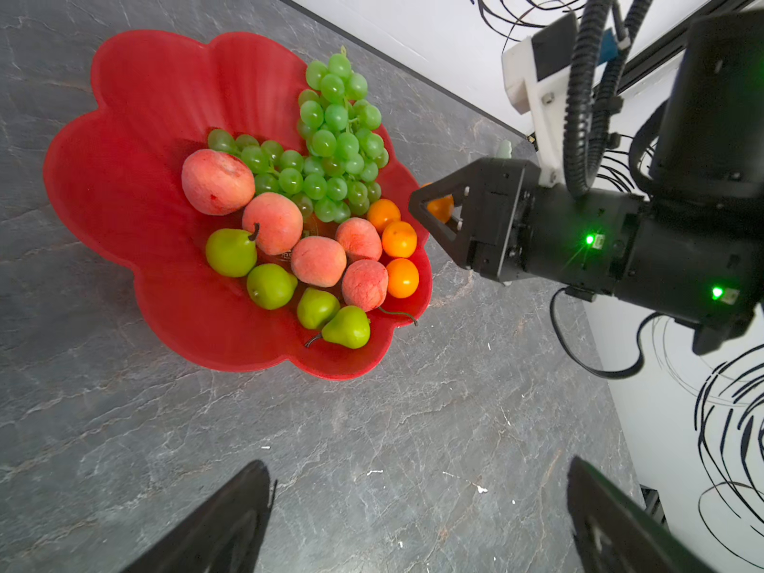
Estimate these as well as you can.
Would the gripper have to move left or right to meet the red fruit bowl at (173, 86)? left
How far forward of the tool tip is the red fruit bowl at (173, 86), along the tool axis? 18.4 cm
